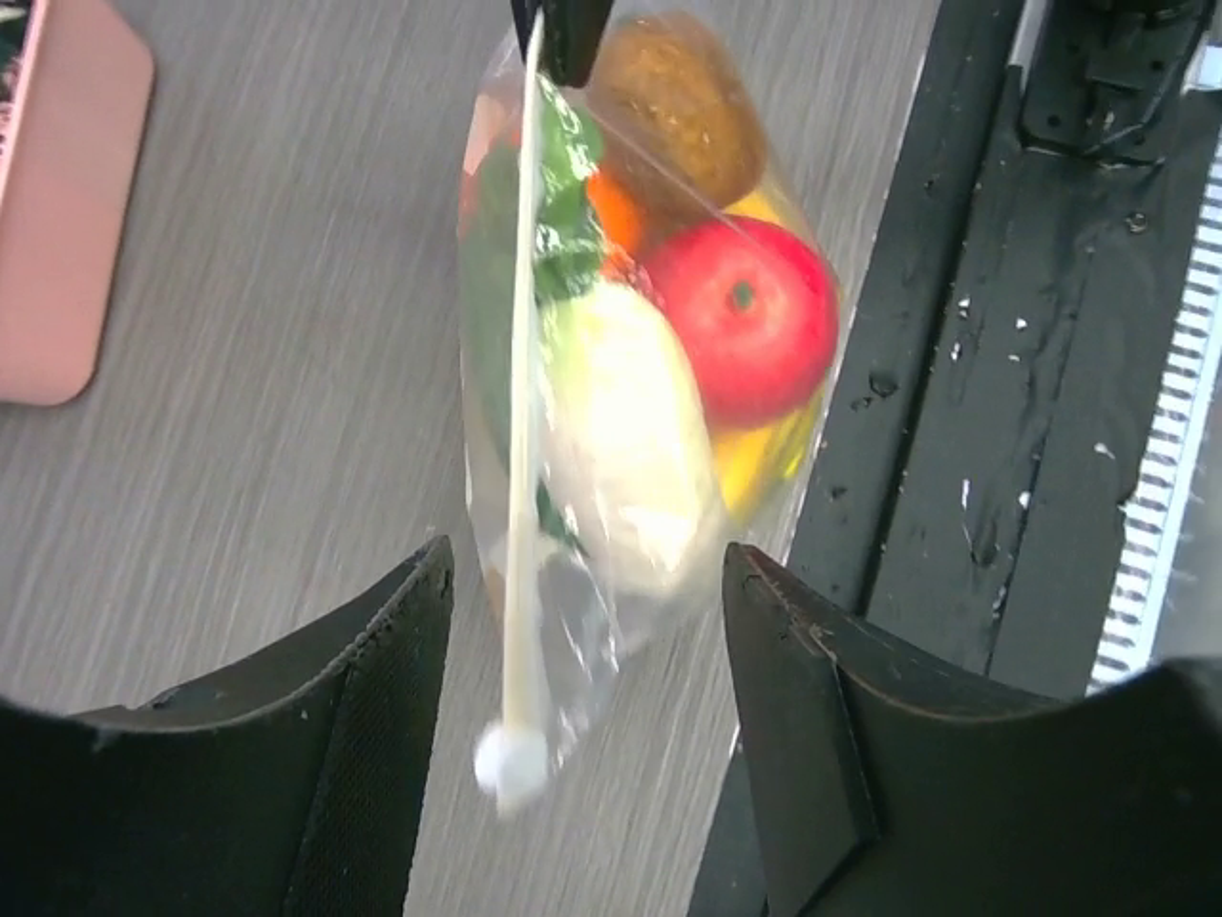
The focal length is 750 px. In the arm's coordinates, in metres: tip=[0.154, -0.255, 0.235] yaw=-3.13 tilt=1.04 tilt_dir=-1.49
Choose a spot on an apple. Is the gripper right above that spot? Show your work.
Apple: pixel (745, 291)
Where the gripper would land: (623, 563)
Error right in the image ≈ 0.037 m
Error up in the image ≈ 0.087 m
Image right, in the arm's axes = (cos(yaw), sin(yaw)) = (cos(-3.13), sin(-3.13)) = (-1.000, -0.012)
Image up, in the arm's axes = (-sin(yaw), cos(yaw)) = (0.012, -1.000)
Move = error right × image right + error up × image up = 0.037 × (-1.000, -0.012) + 0.087 × (0.012, -1.000) = (-0.036, -0.087) m
Goal = tip + move = (0.154, -0.255) + (-0.036, -0.087) = (0.118, -0.342) m
Distance to move = √((-0.036)² + (-0.087)²) = 0.094 m
Lined up (within 0.02 m)? 0.094 ≥ 0.02, so no
